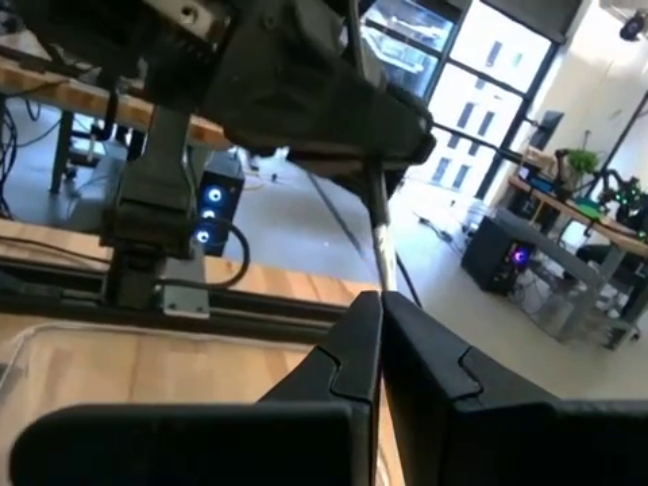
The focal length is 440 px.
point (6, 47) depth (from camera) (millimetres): 1374
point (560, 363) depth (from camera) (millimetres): 2720
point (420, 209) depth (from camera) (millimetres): 4930
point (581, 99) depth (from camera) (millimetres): 4840
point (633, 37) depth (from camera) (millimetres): 4572
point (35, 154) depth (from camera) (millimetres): 2553
